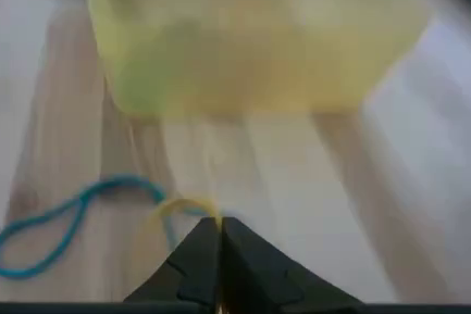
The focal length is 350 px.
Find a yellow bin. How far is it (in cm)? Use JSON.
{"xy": [223, 42], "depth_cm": 17.6}
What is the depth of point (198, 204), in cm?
18.1
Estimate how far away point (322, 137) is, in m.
0.221
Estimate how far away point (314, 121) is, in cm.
23.0
